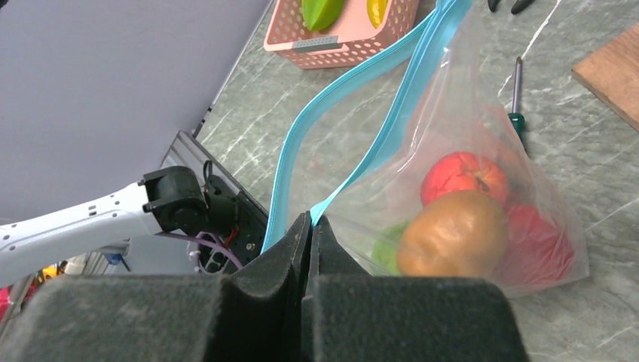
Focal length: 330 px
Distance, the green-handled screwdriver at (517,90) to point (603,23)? 0.099 m
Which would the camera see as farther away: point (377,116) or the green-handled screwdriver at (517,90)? point (377,116)
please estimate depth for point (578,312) 0.279 m
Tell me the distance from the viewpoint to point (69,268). 0.832 m
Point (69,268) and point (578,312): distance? 1.042 m
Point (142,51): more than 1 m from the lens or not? no
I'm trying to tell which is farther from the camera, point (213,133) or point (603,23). point (213,133)
